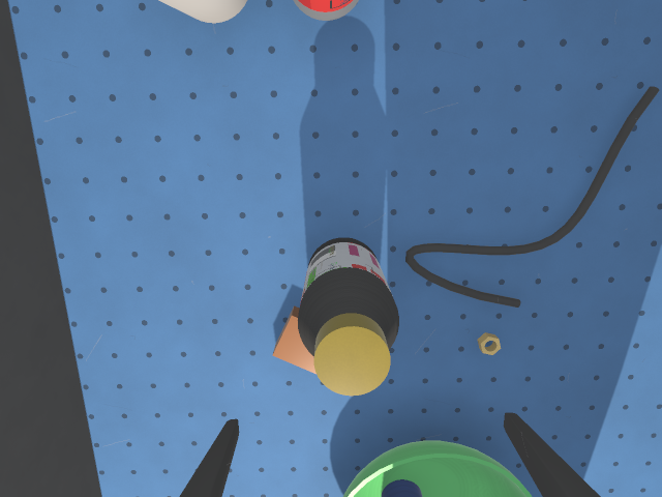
So how far away from us is the nut seen at (491, 348) in this picture?
[1] 28.1cm
[2] 51.0cm
-> 1
So how far away from us is the bottle seen at (348, 317) in this picture?
[1] 30.7cm
[2] 58.4cm
[3] 111.2cm
[4] 16.1cm
-> 4
So how far away from us is the point at (102, 33) in this picture?
[1] 9.0cm
[2] 14.6cm
[3] 23.7cm
-> 3
So how far away from us is the point at (207, 262) in this picture?
[1] 12.3cm
[2] 18.2cm
[3] 27.0cm
[4] 40.0cm
-> 3
So how far away from us is the point at (164, 221) in this picture?
[1] 40.5cm
[2] 26.4cm
-> 2
So how far away from us is the point at (513, 325) in this picture?
[1] 44.5cm
[2] 28.1cm
[3] 17.7cm
-> 2
how far away is the point at (259, 59) from the camera in this shot
[1] 99.3cm
[2] 24.0cm
[3] 48.9cm
-> 2
